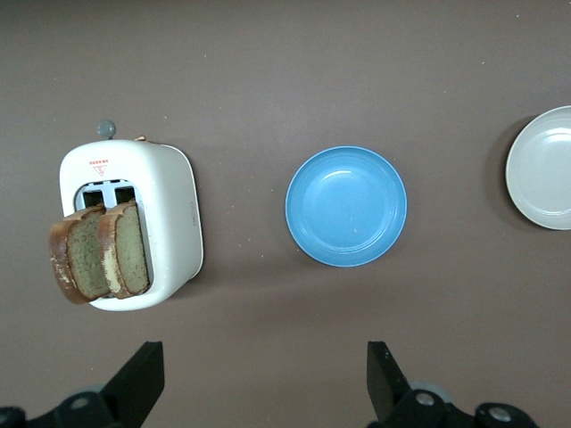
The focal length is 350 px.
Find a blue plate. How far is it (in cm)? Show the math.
Pixel: (347, 206)
Edge pixels: (285, 206), (407, 206)
Size in pixels = 407 − 285 = 122 px
Physical size ≈ 20.0 cm
Depth = focal length × physical size ÷ size in pixels = 350 × 20.0 ÷ 122 = 57.4 cm
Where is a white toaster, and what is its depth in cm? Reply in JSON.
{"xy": [165, 224], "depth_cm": 44.8}
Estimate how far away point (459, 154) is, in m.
0.573
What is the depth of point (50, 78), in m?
0.576
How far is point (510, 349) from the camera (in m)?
0.609
